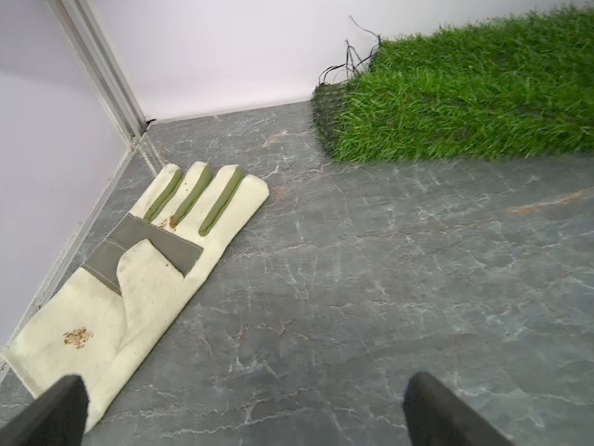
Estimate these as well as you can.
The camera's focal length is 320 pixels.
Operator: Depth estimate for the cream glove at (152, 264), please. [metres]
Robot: 0.284m.
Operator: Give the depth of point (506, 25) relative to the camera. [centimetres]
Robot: 36.7cm.
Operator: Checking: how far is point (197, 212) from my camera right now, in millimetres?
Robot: 320mm.
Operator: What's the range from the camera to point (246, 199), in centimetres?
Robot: 32.0cm.
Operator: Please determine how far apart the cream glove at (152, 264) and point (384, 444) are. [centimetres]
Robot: 21.5cm.
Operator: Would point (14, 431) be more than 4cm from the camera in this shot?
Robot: Yes.
